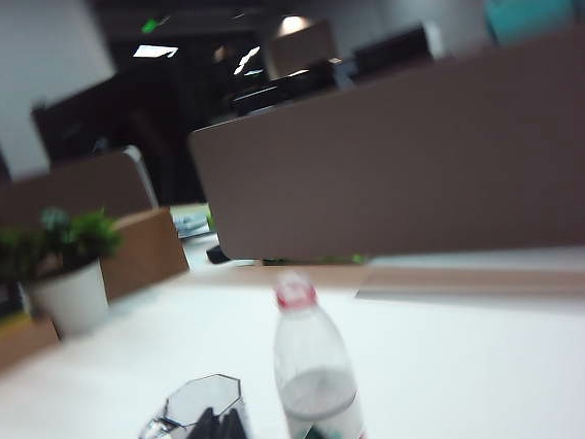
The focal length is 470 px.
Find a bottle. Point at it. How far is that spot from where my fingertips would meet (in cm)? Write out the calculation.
Where the fingertips would meet: pixel (222, 428), depth ~ 9.6 cm
Bottle: pixel (321, 403), depth ~ 36.0 cm
Ahead = object depth - fingertip depth = 36.0 - 9.6 = 26.4 cm
Right of the fingertips ~ 5.1 cm
Down from the fingertips ~ 8.4 cm
Straight-line distance = sqrt(ahead**2 + right**2 + down**2) = sqrt(26.4**2 + 5.1**2 + 8.4**2) = 28.2 cm
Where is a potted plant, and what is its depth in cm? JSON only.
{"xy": [70, 268], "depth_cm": 99.4}
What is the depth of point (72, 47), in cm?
475.5
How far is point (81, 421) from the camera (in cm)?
66.9
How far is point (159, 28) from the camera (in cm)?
520.7
